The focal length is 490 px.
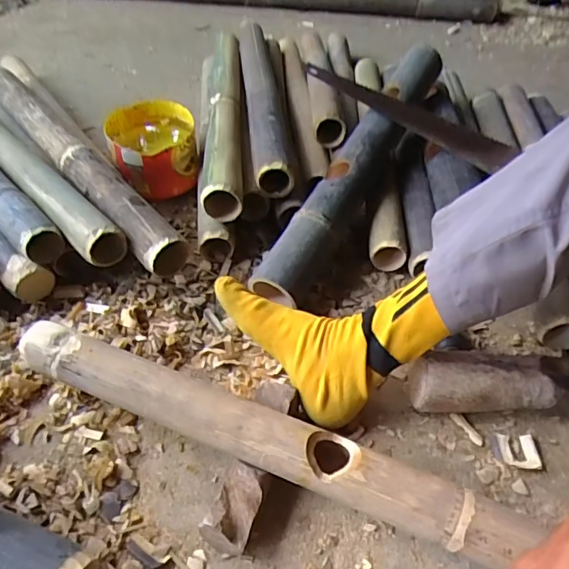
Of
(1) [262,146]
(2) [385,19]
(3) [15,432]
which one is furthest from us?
(2) [385,19]

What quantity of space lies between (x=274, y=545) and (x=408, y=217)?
0.490 metres

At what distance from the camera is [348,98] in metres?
0.818

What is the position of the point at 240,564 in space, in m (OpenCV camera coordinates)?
(-0.040, 0.255, 0.449)

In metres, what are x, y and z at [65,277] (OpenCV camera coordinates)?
(-0.300, -0.010, 0.676)

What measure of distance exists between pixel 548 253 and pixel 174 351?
41.1cm

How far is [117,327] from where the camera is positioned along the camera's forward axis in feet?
1.990

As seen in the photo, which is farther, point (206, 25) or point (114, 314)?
point (206, 25)

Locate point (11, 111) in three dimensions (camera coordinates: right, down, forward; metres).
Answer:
(-0.474, -0.300, 0.854)

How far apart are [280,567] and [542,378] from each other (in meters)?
0.326

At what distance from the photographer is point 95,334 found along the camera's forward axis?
1.969 ft

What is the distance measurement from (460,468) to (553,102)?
0.917m

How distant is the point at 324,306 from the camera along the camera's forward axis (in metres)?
0.654

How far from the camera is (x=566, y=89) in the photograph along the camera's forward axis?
1.136m

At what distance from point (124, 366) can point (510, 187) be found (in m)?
0.419

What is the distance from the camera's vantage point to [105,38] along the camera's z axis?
1367 mm

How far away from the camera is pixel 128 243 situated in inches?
24.31

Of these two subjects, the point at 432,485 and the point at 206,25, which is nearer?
the point at 432,485

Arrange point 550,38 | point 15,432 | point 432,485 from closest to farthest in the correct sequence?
point 432,485
point 15,432
point 550,38

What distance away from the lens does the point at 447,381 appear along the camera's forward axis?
1.695 feet

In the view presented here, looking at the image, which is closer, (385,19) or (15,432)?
(15,432)

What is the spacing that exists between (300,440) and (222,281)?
0.208 meters

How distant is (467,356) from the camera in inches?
21.25
